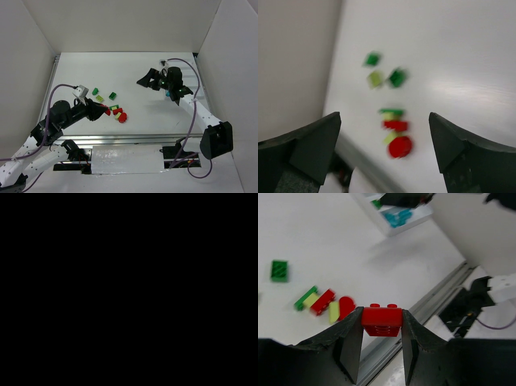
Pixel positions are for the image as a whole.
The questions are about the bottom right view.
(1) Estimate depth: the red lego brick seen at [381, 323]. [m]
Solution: approximately 0.131 metres
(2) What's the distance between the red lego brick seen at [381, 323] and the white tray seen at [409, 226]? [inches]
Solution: approximately 23.5 inches
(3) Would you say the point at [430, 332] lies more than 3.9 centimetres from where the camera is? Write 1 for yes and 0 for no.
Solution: 1
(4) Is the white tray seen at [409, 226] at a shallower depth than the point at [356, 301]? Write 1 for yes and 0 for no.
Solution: 0
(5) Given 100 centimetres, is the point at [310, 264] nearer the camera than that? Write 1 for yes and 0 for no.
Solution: 1
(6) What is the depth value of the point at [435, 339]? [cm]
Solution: approximately 8.0 centimetres
